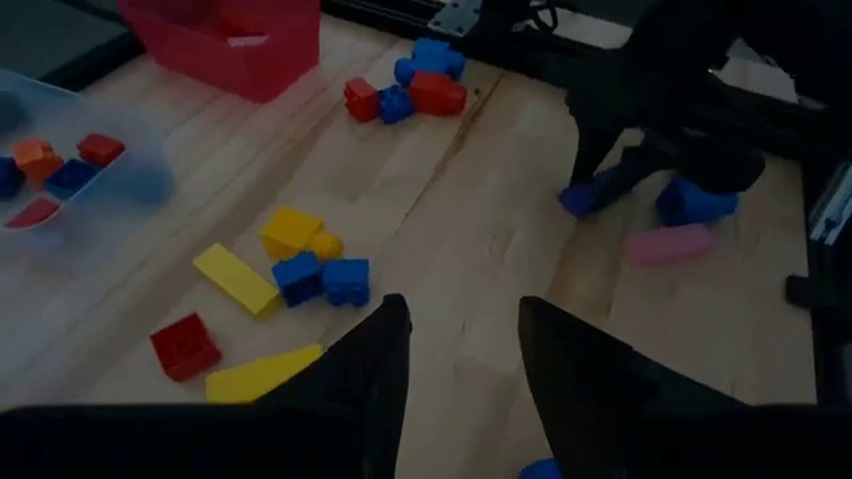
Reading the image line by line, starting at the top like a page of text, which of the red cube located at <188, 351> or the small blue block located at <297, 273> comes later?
the red cube

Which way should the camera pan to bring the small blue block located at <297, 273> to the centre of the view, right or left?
left

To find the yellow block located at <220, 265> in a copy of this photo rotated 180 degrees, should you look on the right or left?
right

